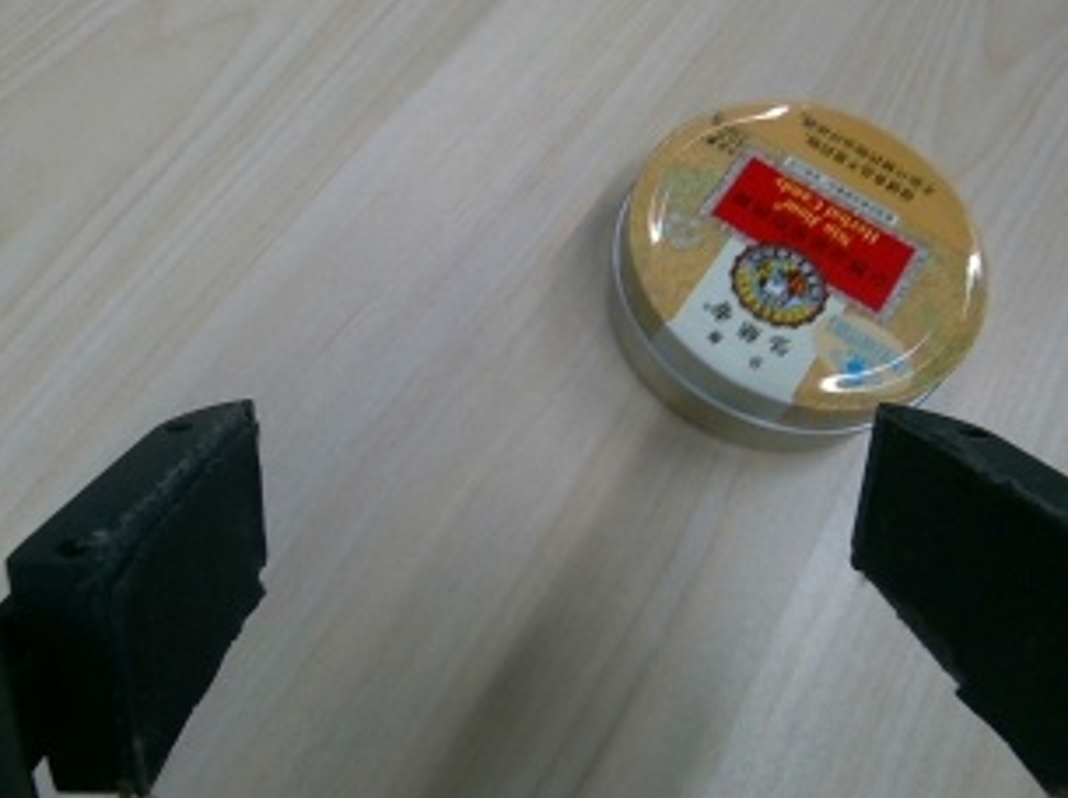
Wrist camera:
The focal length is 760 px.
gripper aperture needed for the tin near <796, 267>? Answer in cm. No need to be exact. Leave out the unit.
7
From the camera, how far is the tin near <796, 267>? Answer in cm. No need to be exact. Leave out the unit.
14
